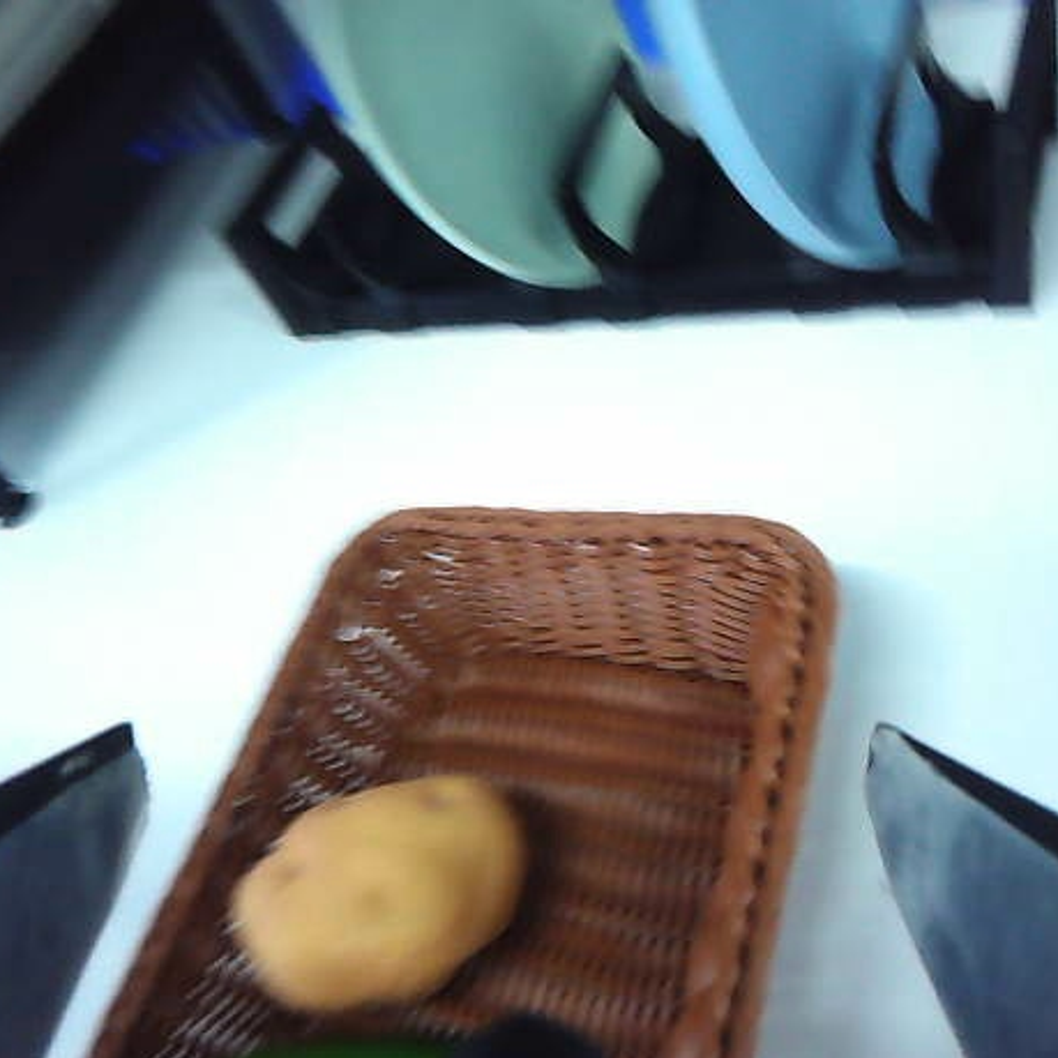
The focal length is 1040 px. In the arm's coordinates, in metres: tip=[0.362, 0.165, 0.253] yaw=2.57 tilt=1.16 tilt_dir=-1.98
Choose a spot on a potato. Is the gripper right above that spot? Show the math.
Potato: at (381, 890)
Going straight down, the gripper lands: below the image
Error right in the image: about 0.001 m
Error up in the image: about -0.034 m (as if seen from straight overhead; perspective puts the point's pixel above the landing spot)
Image right, in the arm's axes = (cos(yaw), sin(yaw)) = (cos(2.57), sin(2.57)) = (-0.841, 0.541)
Image up, in the arm's axes = (-sin(yaw), cos(yaw)) = (-0.541, -0.841)
Move = error right * image right + error up * image up = 0.001 * (-0.841, 0.541) + (-0.034) * (-0.541, -0.841) = (0.018, 0.029) m
Goal = tip + move = (0.362, 0.165) + (0.018, 0.029) = (0.380, 0.194) m
Length of the move = sqrt(0.018^2 + 0.029^2) = 0.034 m
Lined up (within 0.02 m)? 0.034 >= 0.02, so no
